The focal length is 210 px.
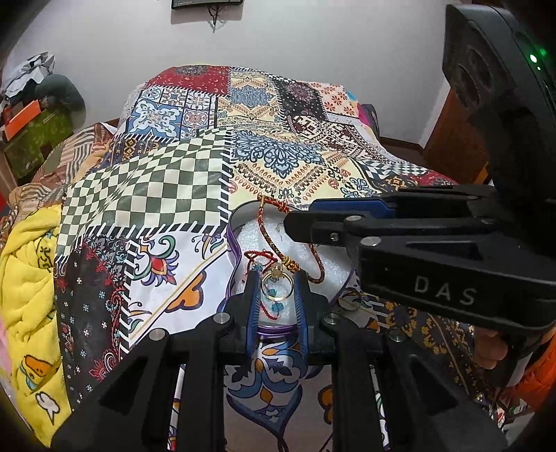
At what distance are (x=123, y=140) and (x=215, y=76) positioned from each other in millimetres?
360

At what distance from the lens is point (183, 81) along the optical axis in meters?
0.445

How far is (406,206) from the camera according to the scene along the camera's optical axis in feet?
0.380

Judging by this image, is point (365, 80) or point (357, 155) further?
point (365, 80)

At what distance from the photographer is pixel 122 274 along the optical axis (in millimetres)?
136

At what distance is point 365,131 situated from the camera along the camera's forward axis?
1.905 ft

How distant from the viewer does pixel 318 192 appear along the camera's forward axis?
8.21 inches

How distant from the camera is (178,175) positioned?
0.623ft

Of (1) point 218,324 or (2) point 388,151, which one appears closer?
(1) point 218,324

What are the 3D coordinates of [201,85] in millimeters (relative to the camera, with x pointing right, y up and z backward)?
(-214, 383, -473)

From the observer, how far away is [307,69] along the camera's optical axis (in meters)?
1.131

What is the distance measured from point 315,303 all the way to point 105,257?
175 millimetres

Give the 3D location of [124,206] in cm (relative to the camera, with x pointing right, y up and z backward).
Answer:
(-14.1, 1.6, -15.7)

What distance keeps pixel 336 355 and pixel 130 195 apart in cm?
20.0

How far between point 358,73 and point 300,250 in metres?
1.609

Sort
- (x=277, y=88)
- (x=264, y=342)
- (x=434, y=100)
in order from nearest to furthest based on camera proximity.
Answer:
1. (x=264, y=342)
2. (x=277, y=88)
3. (x=434, y=100)

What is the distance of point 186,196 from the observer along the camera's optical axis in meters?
0.190
